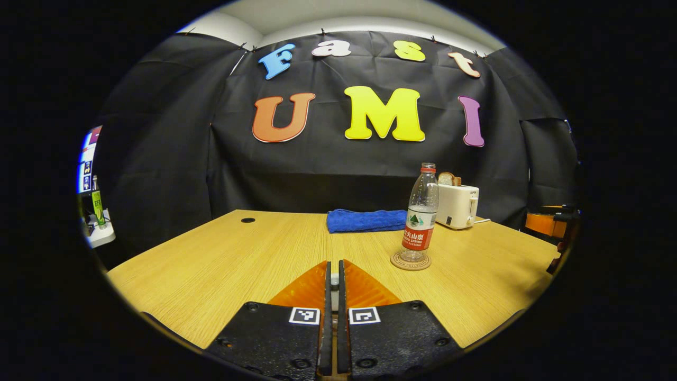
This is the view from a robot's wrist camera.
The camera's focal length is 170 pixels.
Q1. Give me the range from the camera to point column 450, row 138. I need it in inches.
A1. Estimated at 24.4 inches.

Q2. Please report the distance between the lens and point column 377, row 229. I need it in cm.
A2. The camera is 50.8 centimeters from point column 377, row 229.

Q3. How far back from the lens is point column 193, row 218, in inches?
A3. 23.7 inches or so.

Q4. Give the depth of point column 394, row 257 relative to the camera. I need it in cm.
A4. It's 32.6 centimeters away.

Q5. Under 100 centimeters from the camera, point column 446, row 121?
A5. yes

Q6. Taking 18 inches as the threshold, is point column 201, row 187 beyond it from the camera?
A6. yes

